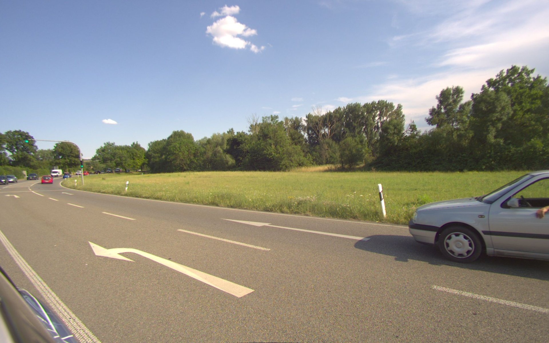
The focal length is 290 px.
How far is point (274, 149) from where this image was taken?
72.2m

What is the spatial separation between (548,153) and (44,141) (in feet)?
179

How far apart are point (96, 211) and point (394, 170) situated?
128 ft

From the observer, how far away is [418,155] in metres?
39.9

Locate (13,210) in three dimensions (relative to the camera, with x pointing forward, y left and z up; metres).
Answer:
(13.38, 12.05, -1.84)

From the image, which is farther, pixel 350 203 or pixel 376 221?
pixel 350 203

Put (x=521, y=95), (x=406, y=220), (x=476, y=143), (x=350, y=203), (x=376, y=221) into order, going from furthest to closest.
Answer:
(x=521, y=95) > (x=476, y=143) > (x=350, y=203) > (x=376, y=221) > (x=406, y=220)

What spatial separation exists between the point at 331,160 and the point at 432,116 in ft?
124

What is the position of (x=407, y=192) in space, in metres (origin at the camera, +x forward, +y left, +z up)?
(13.28, -6.36, -1.01)

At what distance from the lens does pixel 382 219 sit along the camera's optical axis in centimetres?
822

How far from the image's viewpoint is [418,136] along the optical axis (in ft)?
127

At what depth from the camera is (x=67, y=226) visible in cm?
863

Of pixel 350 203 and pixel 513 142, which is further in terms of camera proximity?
pixel 513 142

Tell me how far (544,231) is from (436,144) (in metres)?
38.4

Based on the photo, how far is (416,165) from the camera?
39.8 m

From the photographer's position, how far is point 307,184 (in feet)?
70.3

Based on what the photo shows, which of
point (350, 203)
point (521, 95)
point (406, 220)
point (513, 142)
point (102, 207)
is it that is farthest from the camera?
point (521, 95)

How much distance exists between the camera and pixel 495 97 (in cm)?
3380

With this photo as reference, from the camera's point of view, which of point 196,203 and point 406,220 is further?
point 196,203

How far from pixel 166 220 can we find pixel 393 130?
40.4 metres

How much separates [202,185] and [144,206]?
10.5m

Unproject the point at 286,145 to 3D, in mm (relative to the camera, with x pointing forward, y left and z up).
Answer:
(65781, -3792, 5676)

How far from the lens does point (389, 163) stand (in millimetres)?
43119
